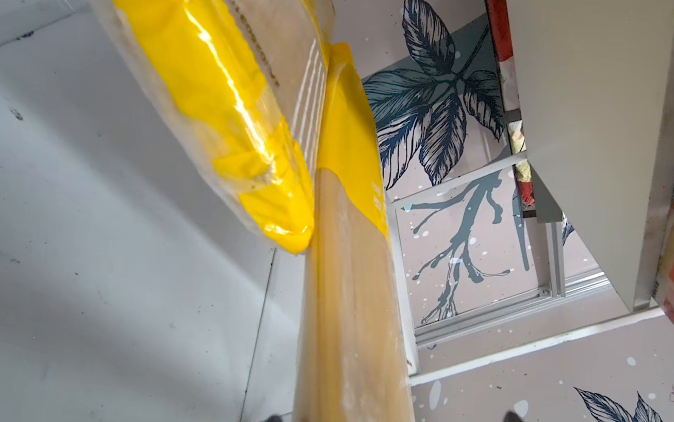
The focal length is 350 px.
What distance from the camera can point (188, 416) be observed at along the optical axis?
0.889 ft

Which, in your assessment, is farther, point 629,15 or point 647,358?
point 647,358

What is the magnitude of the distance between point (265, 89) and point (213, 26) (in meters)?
0.021

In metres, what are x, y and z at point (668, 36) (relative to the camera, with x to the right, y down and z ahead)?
(0.125, -0.062, 0.116)

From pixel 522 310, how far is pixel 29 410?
90.6 centimetres

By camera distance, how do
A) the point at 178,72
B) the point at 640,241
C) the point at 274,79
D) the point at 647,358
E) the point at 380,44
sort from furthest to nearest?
the point at 647,358 > the point at 380,44 > the point at 640,241 > the point at 274,79 > the point at 178,72

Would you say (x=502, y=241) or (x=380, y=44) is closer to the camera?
(x=380, y=44)

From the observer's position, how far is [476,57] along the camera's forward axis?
51.4cm

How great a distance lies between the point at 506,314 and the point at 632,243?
0.751m

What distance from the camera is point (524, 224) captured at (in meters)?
0.710

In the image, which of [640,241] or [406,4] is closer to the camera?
[640,241]

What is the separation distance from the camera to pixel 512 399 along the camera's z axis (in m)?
0.719

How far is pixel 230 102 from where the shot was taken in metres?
0.095

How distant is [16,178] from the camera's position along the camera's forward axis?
0.768 ft

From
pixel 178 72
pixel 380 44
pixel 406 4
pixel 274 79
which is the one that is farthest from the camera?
pixel 380 44

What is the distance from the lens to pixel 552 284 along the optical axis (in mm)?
755

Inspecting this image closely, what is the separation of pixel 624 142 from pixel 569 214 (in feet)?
0.454

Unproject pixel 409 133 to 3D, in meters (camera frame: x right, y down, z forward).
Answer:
(0.129, -0.123, 0.594)

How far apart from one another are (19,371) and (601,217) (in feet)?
1.151

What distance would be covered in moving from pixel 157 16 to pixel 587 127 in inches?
9.08

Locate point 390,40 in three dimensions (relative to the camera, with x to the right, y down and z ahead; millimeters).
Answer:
(80, -228, 506)

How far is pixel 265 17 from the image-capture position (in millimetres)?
131

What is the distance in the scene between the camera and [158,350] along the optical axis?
269 mm
